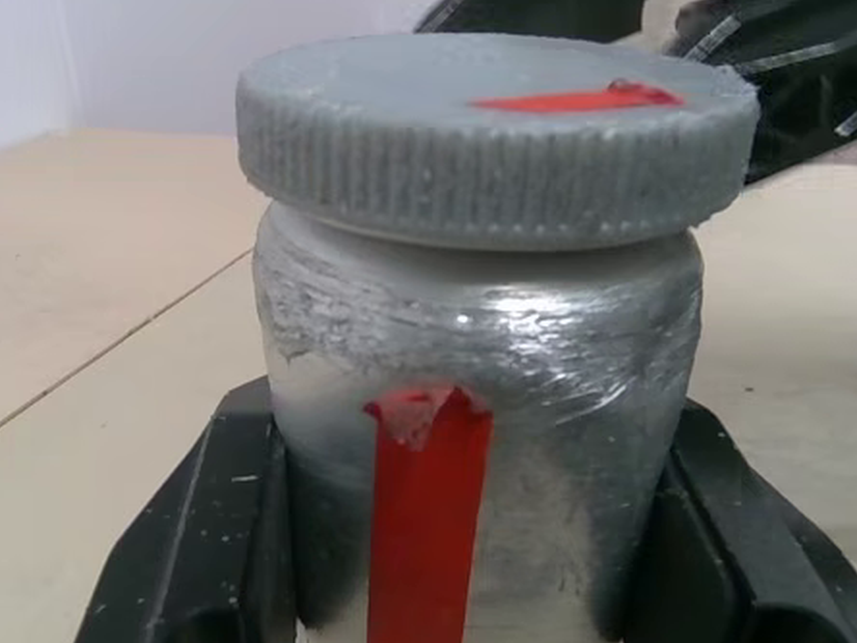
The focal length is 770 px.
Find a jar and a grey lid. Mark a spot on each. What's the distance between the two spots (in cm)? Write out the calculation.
Jar: at (477, 462), depth ≈ 6.2 cm
Grey lid: at (497, 130), depth ≈ 5.3 cm
Gap across the image ≈ 2.4 cm
Depth gap = 6.2 - 5.3 = 0.9 cm
Distance = √(gap across the image² + depth gap²) = √(2.4² + 0.9²) = 2.6 cm
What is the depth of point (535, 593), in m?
0.069
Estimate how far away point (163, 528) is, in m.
0.065
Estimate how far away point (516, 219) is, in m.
0.055
